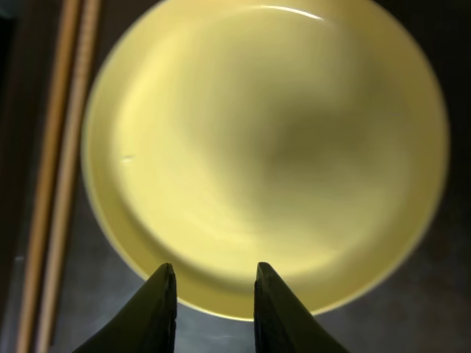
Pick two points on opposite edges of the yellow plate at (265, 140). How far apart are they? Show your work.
True size ≈ 19.0 cm
Edges: (83, 158), (445, 158)
Apparent size = 445 − 83 = 362 px
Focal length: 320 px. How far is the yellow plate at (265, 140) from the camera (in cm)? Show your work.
Depth = focal length × true size ÷ apparent size = 320 × 19.0 ÷ 362 = 16.8 cm
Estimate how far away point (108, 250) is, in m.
0.192
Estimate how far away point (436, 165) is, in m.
0.157
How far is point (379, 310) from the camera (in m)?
0.167
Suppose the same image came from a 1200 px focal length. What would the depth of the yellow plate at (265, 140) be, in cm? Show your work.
Depth = focal length × true size ÷ apparent size = 1200 × 19.0 ÷ 362 = 63.0 cm
